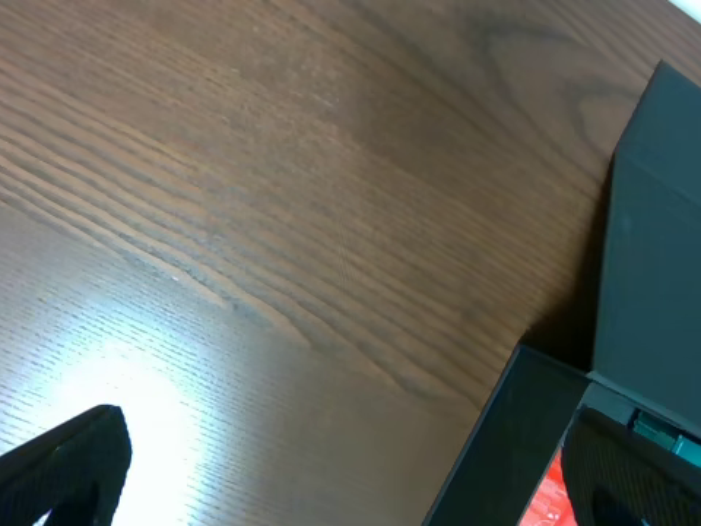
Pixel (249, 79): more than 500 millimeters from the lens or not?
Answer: No.
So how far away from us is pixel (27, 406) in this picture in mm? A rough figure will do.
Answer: 307 millimeters.
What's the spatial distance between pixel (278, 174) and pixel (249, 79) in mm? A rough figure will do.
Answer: 65 millimeters.
